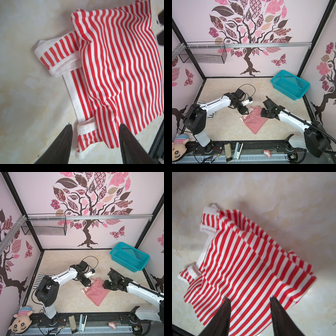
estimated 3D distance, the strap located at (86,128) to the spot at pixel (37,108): 0.087 metres
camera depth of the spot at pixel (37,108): 0.155 metres
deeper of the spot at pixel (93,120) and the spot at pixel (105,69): The spot at pixel (93,120)
